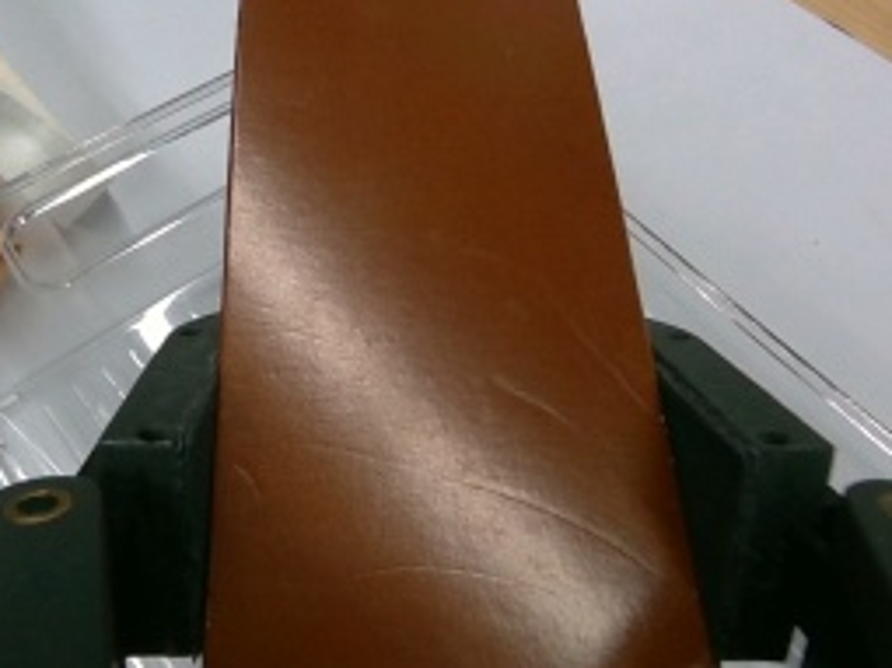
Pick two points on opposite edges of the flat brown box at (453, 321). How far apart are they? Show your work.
True span: about 4.8 cm
Edges: (222, 321), (641, 321)
Span in the image = 641 - 222 = 419 px
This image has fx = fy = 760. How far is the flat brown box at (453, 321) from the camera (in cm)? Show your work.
Distance = focal length * true span / span in the image = 760 * 4.8 / 419 = 8.7 cm
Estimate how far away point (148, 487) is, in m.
0.07
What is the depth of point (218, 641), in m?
0.07
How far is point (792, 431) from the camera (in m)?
0.07
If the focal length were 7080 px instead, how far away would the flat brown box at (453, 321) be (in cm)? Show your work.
Distance = focal length * true span / span in the image = 7080 * 4.8 / 419 = 81.1 cm
